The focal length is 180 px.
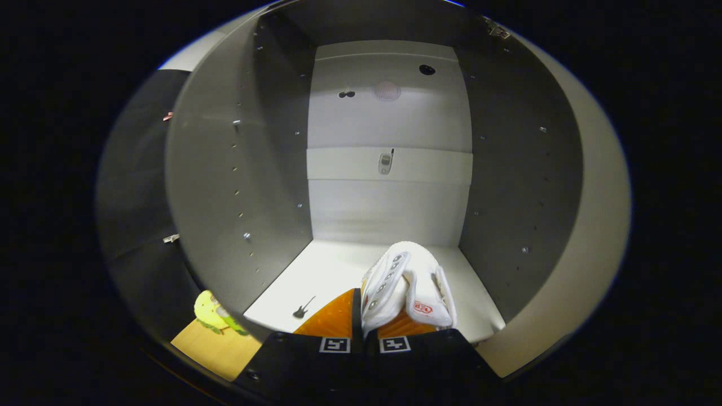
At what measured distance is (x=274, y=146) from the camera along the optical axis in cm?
23.5

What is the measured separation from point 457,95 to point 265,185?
392mm

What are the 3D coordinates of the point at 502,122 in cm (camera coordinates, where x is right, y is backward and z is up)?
(19.8, -18.1, 14.6)

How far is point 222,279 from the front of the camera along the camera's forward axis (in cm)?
14.5

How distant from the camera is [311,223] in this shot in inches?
14.94

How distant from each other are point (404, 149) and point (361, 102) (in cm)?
13.4

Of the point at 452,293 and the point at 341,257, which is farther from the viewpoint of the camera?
the point at 341,257

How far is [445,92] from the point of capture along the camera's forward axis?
266 millimetres

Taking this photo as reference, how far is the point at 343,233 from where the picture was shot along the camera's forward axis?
1.242ft

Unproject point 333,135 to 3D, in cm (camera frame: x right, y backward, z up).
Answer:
(-6.2, -32.0, 16.2)

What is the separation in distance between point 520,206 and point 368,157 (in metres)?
0.264

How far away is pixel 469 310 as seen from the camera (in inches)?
6.88

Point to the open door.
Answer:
[135,180]

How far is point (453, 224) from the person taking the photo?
0.347 metres

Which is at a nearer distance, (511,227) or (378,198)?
(511,227)

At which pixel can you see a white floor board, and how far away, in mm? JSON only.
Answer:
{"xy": [316, 282], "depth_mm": 250}

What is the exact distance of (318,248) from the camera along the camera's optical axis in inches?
13.95

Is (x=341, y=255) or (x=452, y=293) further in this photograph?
(x=341, y=255)

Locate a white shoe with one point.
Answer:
(404, 285)

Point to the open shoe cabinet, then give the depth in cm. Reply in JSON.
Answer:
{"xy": [389, 186], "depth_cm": 33.7}

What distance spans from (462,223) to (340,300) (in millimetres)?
318
